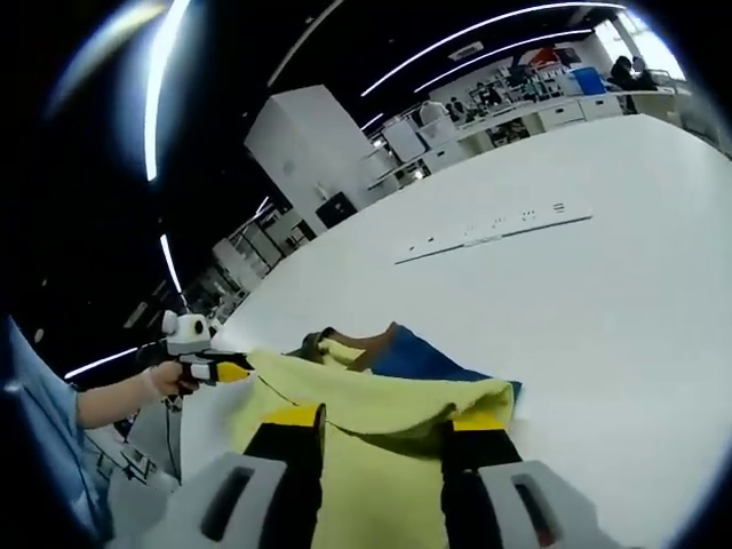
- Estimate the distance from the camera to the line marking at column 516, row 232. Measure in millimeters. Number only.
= 243
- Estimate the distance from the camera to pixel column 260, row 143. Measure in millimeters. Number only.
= 2493
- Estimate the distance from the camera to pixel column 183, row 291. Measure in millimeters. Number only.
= 4445
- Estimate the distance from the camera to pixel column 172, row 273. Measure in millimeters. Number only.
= 4200
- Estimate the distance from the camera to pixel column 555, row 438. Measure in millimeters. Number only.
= 83
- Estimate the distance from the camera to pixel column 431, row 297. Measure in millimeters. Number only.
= 253
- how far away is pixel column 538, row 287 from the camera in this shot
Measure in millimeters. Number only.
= 168
